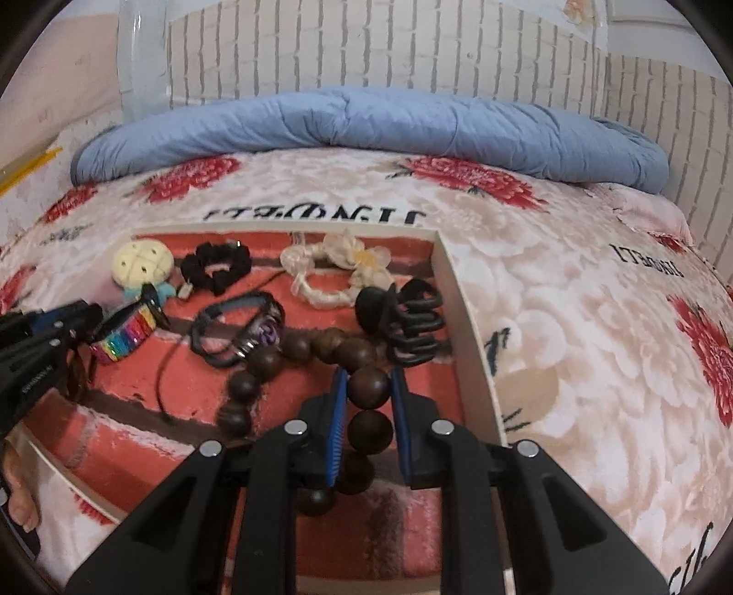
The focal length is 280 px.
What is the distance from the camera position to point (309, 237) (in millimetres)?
237

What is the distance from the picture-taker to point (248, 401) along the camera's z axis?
0.131 meters

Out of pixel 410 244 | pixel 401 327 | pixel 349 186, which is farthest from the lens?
pixel 349 186

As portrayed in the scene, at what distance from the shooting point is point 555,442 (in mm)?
123

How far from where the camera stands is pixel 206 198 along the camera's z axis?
13.88 inches

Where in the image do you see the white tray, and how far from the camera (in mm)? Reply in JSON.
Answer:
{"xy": [463, 311], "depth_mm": 163}

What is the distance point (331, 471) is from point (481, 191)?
17.24 inches

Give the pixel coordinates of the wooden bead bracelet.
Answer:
(293, 353)

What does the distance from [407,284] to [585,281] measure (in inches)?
8.52

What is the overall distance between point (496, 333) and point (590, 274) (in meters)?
0.176

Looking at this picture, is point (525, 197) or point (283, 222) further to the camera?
point (525, 197)

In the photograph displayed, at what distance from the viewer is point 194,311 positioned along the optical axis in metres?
0.183

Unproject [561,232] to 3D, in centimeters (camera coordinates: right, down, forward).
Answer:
(27.2, -9.6, 31.9)

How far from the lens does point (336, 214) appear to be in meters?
0.305

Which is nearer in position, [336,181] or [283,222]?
[283,222]

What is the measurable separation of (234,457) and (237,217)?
11.73 inches

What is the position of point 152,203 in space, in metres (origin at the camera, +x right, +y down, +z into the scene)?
(-0.368, -0.166, 0.358)

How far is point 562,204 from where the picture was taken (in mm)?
428

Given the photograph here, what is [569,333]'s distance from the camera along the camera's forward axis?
0.181 meters
